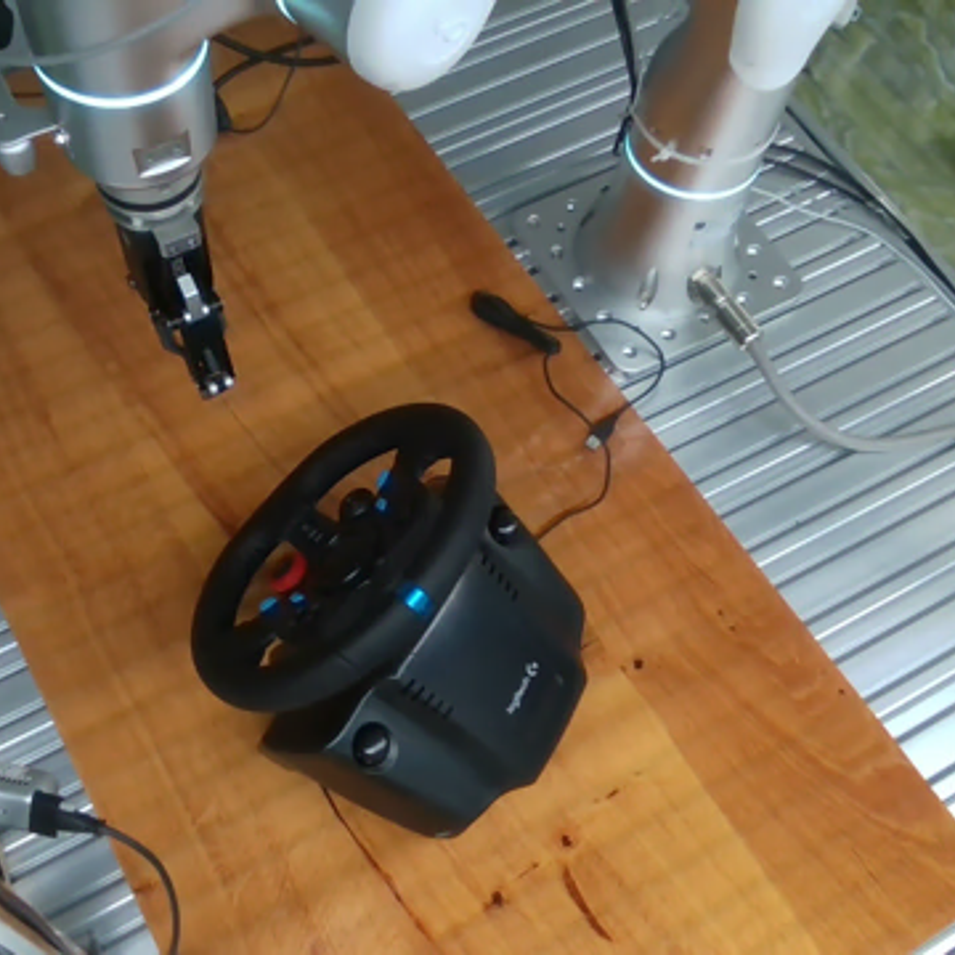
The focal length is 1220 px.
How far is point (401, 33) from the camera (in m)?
0.62
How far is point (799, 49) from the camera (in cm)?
94.7
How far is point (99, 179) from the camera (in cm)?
74.1
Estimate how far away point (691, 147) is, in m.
1.03
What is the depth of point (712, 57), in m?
0.95
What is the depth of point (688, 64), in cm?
97.9
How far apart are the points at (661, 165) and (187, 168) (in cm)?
49.2
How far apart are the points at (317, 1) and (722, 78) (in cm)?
45.3
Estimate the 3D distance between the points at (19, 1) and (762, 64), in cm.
57.4
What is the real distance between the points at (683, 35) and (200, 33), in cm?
45.6
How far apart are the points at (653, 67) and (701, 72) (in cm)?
6.4
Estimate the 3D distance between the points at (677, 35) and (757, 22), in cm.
10.0
